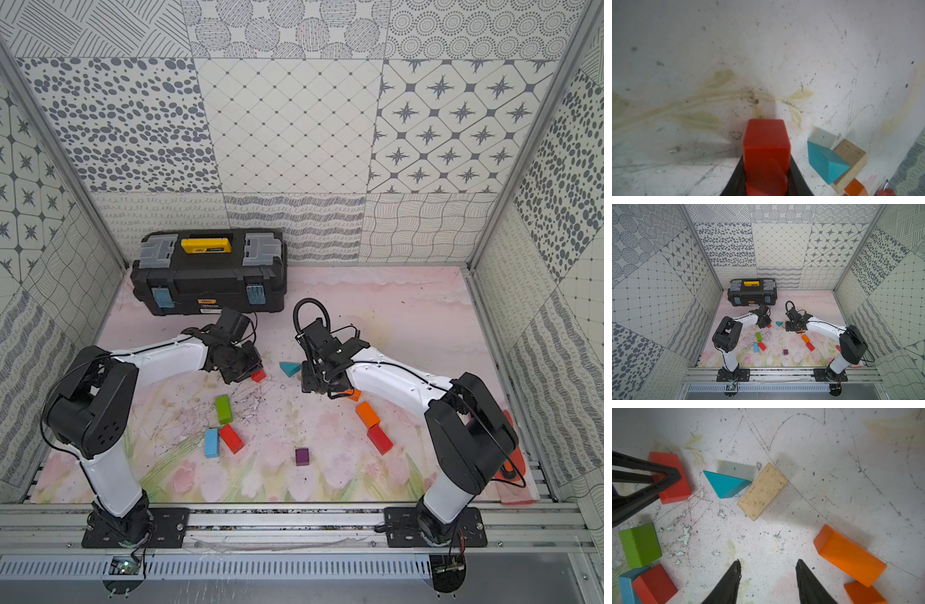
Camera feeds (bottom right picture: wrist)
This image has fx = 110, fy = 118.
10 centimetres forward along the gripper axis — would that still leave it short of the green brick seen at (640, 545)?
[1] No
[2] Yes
1
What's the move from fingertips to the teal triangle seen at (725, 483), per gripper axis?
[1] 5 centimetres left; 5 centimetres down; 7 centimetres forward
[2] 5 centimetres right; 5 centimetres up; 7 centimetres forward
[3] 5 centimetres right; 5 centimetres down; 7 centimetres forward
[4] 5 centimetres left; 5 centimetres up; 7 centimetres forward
4
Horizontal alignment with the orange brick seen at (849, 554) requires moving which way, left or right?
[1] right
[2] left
1
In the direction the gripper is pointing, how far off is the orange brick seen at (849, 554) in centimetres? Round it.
2 centimetres
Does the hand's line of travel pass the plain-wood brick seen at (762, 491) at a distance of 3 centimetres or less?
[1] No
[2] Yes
1
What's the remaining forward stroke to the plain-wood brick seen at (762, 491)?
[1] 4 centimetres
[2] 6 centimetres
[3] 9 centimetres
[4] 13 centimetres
2
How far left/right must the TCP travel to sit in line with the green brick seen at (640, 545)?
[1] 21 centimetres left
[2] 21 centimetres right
1
